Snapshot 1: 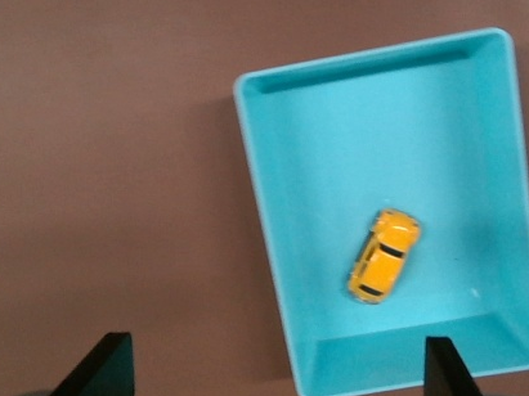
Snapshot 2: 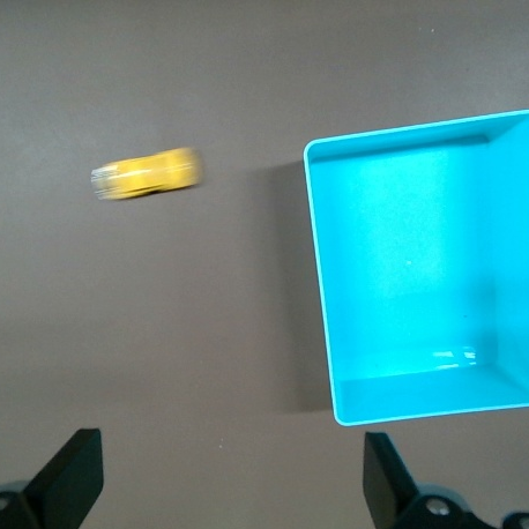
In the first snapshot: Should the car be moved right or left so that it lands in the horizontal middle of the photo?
left
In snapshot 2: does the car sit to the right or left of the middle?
left
